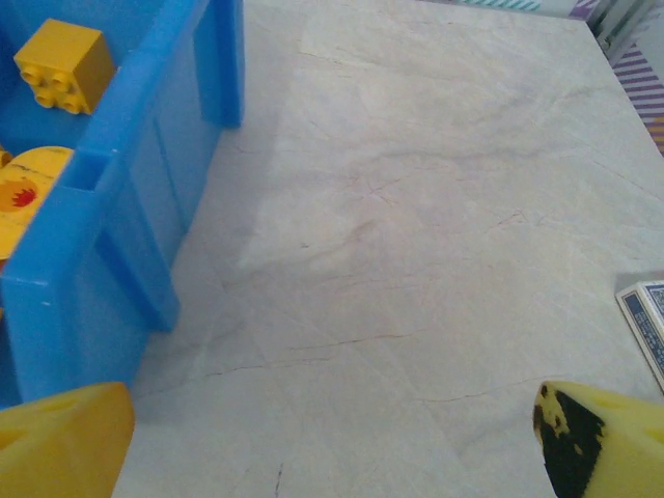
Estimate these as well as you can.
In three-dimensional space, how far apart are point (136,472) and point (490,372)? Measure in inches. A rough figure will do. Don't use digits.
Seven inches.
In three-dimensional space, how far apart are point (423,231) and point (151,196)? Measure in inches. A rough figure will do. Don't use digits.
Six inches.
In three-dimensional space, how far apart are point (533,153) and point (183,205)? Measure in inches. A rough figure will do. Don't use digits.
Ten inches.
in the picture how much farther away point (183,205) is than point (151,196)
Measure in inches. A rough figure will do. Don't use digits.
Two inches.
